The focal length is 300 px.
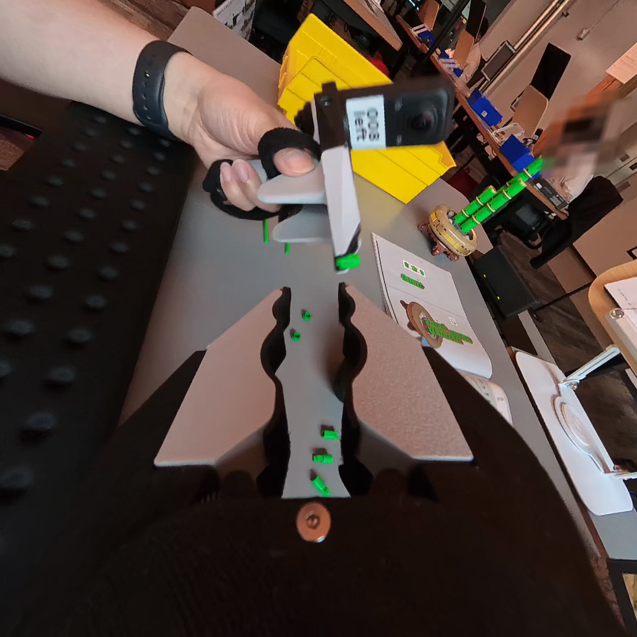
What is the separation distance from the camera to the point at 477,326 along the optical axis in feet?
1.53

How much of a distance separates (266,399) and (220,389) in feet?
0.04

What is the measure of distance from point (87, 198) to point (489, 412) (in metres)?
0.26

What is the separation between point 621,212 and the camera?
4573 millimetres

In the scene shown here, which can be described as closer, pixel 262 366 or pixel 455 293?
pixel 262 366

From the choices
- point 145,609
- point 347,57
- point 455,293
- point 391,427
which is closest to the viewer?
point 145,609

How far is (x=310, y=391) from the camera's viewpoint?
24.1cm

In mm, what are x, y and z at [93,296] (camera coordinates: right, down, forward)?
(-129, -12, 169)

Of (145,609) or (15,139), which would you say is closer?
(145,609)

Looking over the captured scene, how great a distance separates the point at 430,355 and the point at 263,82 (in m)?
0.59

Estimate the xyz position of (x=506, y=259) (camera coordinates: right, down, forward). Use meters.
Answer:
(0.348, -0.108, 0.546)

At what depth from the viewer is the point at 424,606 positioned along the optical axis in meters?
0.04

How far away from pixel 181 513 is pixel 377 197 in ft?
1.75

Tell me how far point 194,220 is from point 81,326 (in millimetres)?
141

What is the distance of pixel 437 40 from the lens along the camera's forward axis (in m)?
2.45

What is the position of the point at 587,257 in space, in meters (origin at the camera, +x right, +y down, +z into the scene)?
(4.104, -0.918, 4.506)

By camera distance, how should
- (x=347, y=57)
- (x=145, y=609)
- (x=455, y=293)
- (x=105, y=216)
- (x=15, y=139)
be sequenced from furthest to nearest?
(x=15, y=139), (x=347, y=57), (x=455, y=293), (x=105, y=216), (x=145, y=609)

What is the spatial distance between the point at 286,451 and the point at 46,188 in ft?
0.75

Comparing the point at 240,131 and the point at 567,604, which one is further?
the point at 240,131

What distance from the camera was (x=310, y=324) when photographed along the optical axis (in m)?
0.28

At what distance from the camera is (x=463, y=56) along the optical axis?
280.5cm

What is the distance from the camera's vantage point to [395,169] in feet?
1.64

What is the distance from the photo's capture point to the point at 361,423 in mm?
71
